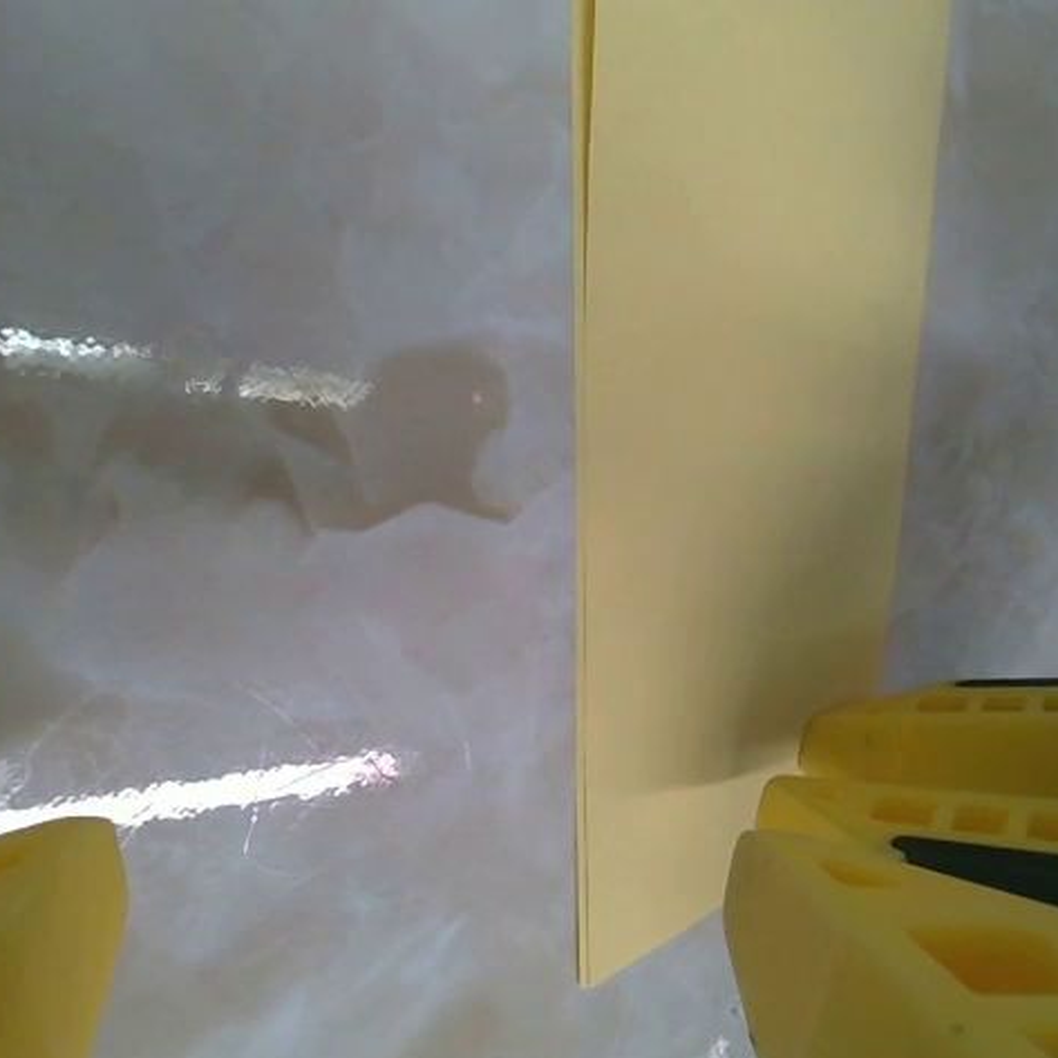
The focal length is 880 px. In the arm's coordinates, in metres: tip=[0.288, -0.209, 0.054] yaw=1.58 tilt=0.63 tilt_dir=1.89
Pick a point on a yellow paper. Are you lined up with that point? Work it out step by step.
Yellow paper: pixel (757, 135)
Spot straight below the gripper: (265, 719)
Error right in the image ≈ 0.094 m
Error up in the image ≈ 0.085 m
Image right, in the arm's axes = (cos(yaw), sin(yaw)) = (cos(1.58), sin(1.58)) = (-0.009, 1.000)
Image up, in the arm's axes = (-sin(yaw), cos(yaw)) = (-1.000, -0.009)
Move = error right × image right + error up × image up = 0.094 × (-0.009, 1.000) + 0.085 × (-1.000, -0.009) = (-0.086, 0.093) m
New position = tip + move = (0.288, -0.209) + (-0.086, 0.093) = (0.202, -0.116) m
Distance to move = √((-0.086)² + 0.093²) = 0.127 m
Lined up (within 0.02 m)? 0.127 ≥ 0.02, so no
